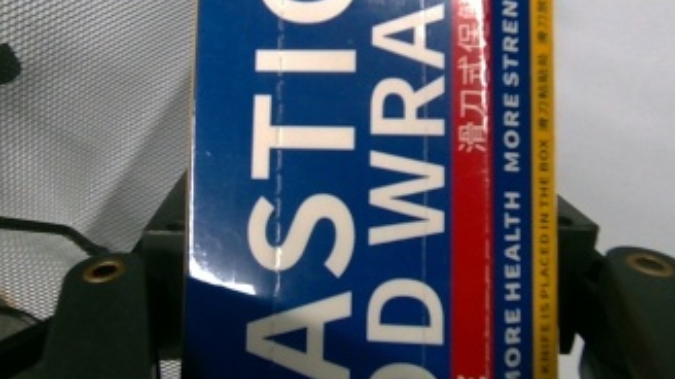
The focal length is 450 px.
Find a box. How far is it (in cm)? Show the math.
Pixel: (371, 281)
Edge pixels: (194, 152), (552, 152)
Span in pixels = 552 - 194 = 358 px
Real span ~ 5.4 cm
Distance from the camera = focal length * real span / span in pixels = 450 * 5.4 / 358 = 6.8 cm
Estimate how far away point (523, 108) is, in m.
0.07
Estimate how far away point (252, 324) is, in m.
0.07
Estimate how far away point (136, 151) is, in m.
0.32
